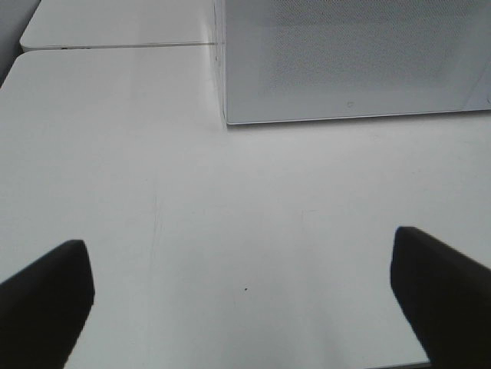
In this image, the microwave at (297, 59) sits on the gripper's right.
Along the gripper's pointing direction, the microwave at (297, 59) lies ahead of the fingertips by 38 cm.
